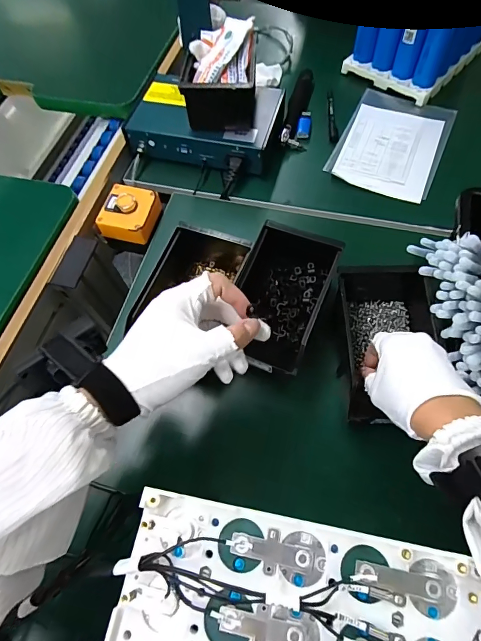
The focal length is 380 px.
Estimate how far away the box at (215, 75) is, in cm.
59.7
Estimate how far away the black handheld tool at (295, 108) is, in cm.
68.6
